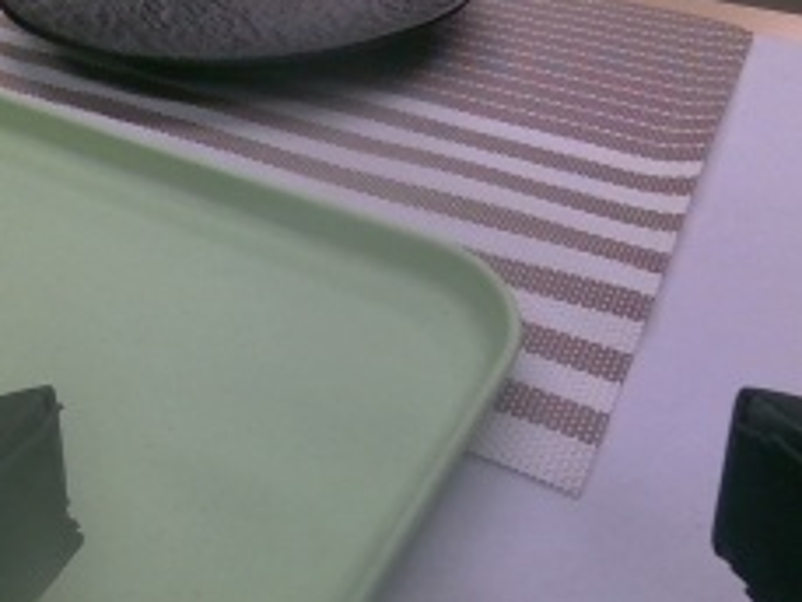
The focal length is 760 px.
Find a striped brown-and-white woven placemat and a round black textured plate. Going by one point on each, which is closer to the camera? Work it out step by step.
Striped brown-and-white woven placemat: pixel (520, 145), depth: about 25.6 cm
Round black textured plate: pixel (180, 8), depth: about 32.3 cm
Depths: 25.6 < 32.3
Closer to the camera: striped brown-and-white woven placemat
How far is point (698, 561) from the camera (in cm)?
14.8
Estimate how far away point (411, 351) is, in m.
0.184
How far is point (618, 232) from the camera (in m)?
0.222
